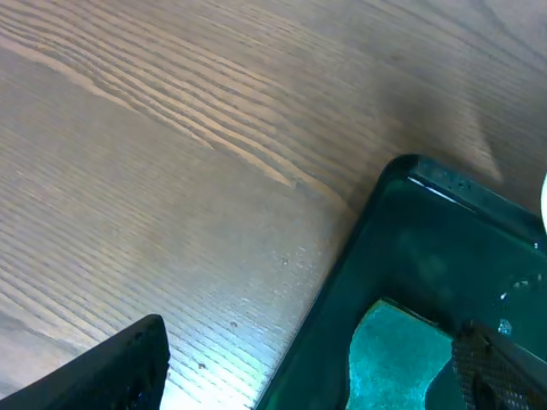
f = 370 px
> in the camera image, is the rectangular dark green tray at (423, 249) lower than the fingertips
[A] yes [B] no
B
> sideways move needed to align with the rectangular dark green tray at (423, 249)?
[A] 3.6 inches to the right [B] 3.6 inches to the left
A
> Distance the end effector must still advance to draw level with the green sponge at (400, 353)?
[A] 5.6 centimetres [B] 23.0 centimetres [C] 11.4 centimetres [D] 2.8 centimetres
C
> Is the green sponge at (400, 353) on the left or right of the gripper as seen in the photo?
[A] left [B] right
B
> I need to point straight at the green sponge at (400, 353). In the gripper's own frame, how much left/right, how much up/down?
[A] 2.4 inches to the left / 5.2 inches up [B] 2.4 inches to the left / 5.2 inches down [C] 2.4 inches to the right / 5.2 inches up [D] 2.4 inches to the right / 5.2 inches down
D
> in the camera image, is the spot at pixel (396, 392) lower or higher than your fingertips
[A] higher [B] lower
B
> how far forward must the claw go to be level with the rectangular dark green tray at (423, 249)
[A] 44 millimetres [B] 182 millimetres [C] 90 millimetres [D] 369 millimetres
B
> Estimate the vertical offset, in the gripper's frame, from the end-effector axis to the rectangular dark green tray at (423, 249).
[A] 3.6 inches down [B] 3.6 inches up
A
